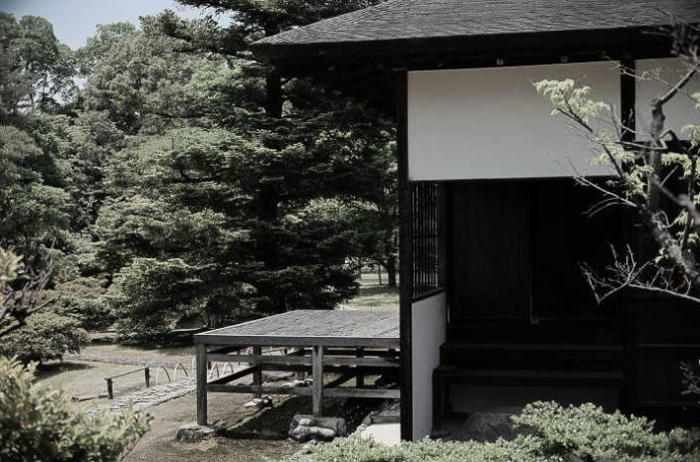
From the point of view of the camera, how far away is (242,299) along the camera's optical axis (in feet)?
57.3

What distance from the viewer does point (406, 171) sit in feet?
24.4

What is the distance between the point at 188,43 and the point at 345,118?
171 inches

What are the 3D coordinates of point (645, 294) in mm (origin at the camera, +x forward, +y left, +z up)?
(7305, -2676, -576)

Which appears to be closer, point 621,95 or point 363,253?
point 621,95

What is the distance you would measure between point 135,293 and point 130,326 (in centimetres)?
128

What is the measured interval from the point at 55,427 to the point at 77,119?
101 feet

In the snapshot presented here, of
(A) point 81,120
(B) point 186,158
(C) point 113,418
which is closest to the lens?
(C) point 113,418

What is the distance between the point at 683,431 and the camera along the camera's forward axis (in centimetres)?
549

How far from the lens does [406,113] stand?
24.6 ft

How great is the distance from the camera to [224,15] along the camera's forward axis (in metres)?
18.8

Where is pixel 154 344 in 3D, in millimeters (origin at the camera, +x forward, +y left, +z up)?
(19656, 4755, -2759)

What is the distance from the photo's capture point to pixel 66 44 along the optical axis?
154 feet

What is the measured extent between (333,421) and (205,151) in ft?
31.6

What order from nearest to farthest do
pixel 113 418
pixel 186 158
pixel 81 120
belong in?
pixel 113 418 → pixel 186 158 → pixel 81 120

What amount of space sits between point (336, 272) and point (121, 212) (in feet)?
18.9

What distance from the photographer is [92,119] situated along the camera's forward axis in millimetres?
32469

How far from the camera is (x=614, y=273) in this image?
9.52 metres

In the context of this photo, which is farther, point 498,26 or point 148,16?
point 148,16

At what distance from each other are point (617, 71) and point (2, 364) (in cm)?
555

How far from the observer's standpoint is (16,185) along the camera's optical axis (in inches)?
843

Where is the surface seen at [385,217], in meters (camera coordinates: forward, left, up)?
(21.23, -0.93, 0.37)
